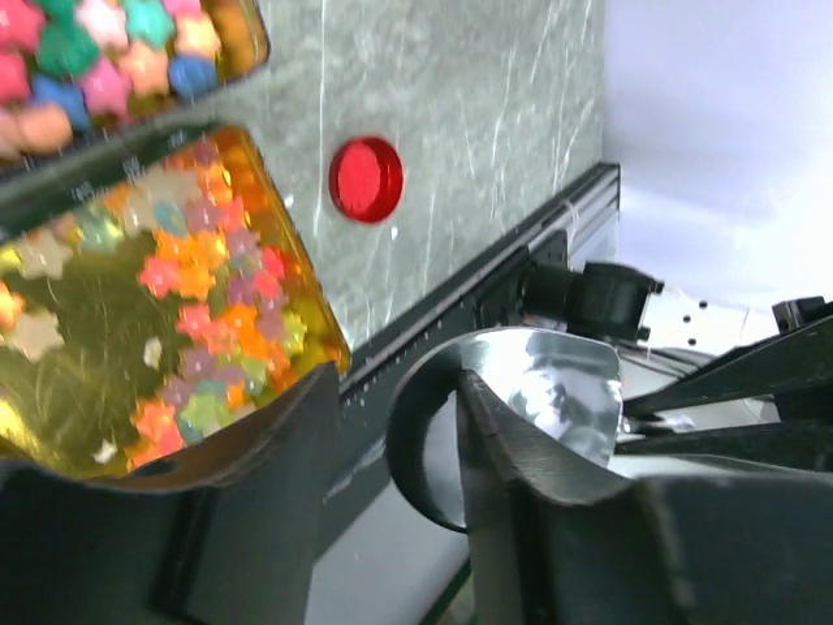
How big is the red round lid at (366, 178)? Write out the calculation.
Real size ≈ 6.1 cm
Edge pixels: (366, 137), (366, 223)
Apparent size = 223 - 137 = 86 px
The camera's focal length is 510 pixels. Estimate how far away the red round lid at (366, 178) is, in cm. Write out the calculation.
Distance from the camera = focal length × real size / apparent size = 510 × 6.1 / 86 = 36.2 cm
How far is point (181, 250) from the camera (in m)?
0.275
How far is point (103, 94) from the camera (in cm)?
22.4
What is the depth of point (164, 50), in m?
0.242
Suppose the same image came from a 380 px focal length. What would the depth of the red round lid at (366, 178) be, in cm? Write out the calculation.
Distance from the camera = focal length × real size / apparent size = 380 × 6.1 / 86 = 27.0 cm
